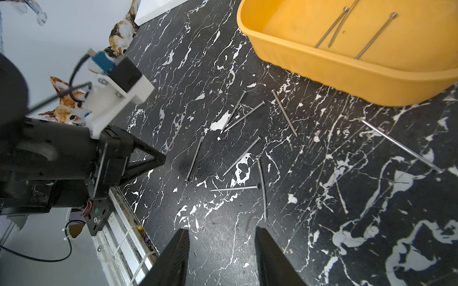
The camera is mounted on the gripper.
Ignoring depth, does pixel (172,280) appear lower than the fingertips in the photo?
Yes.
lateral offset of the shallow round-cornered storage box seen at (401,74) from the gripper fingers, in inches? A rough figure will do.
Measured sideways from the fingers, the position of the shallow round-cornered storage box seen at (401,74) is 5 in right.
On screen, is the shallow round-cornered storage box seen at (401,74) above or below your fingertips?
The shallow round-cornered storage box seen at (401,74) appears above the fingertips in the 2D image.
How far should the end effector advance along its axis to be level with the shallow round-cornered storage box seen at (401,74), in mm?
Ignoring sideways offset, the shallow round-cornered storage box seen at (401,74) is ahead of the fingertips along the gripper's pointing direction by 69 mm.
